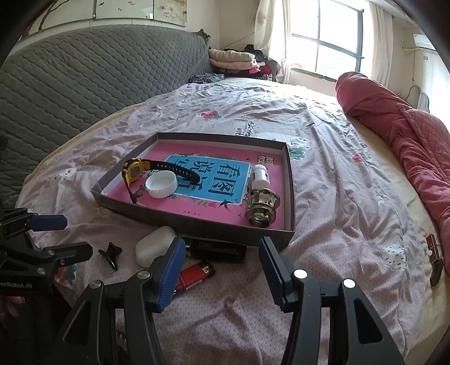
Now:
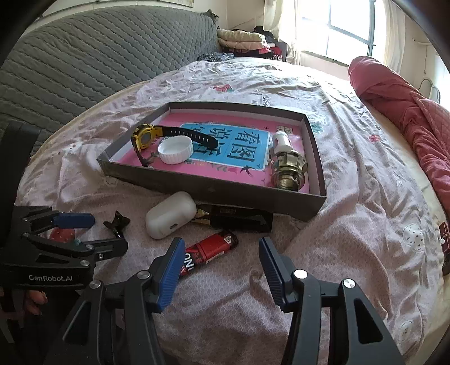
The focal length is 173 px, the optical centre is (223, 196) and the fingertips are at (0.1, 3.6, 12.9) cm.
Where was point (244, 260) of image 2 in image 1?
[219, 287]
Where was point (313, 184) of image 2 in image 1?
[287, 216]
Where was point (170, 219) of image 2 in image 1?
[156, 251]
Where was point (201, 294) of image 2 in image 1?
[182, 315]
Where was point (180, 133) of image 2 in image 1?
[166, 167]
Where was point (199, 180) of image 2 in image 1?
[181, 217]
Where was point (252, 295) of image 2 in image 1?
[226, 317]
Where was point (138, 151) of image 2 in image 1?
[128, 185]
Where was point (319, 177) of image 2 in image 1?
[291, 210]
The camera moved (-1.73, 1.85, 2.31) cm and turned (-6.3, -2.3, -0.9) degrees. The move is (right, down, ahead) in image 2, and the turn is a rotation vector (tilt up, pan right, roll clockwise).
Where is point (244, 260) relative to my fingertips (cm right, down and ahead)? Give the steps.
In image 1: (219, 287)
Lens distortion: large, but it mostly cancels out here
With the camera's turn undone = (219, 287) rotated by (6.3, 2.3, 0.9) degrees = (225, 264)
Parallax in x = 225 - 244 = -19 px
Pixels from centre = 225 - 223 = 2 px
Depth = (focal length * move right - pixels from centre * move ahead) / parallax = (173 * (-1.73) - 2 * 2.31) / (-19) = (-299.29 - 4.62) / (-19) = -303.91 / (-19) = 16.0 cm
Right of the camera ~ 2.0 cm
Down from the camera ~ 6.2 cm
Offset = (right, down, depth) - fingertips = (2.0, 6.2, 16.0) - (0.1, 3.6, 12.9) = (1.9, 2.6, 3.1) cm
Between the fingers? no
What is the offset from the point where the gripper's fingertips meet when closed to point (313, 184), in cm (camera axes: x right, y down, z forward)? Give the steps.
In image 1: (287, 216)
Lens distortion: too large to triangulate
Estimated depth ~ 18.0 cm
Right of the camera ~ 10.4 cm
Down from the camera ~ -1.4 cm
Offset = (right, down, depth) - fingertips = (10.4, -1.4, 18.0) - (0.1, 3.6, 12.9) = (10.3, -5.0, 5.1) cm
Between the fingers? no
